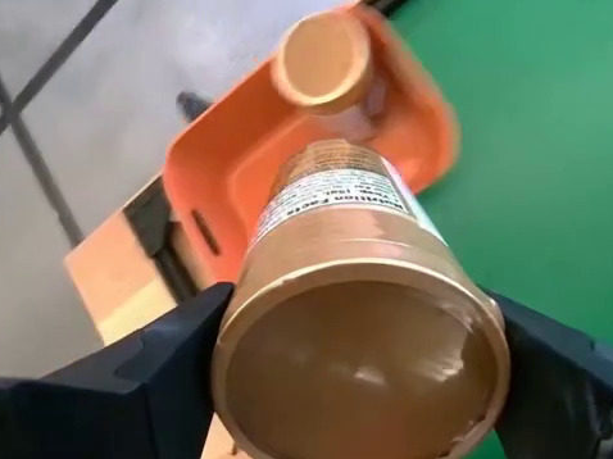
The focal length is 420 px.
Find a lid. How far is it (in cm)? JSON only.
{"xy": [366, 380], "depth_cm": 8.0}
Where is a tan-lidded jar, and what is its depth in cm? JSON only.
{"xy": [322, 72], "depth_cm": 26.3}
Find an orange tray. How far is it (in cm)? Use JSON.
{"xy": [228, 151], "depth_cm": 37.8}
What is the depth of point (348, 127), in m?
0.308
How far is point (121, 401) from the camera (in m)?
0.060
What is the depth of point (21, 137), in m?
1.532
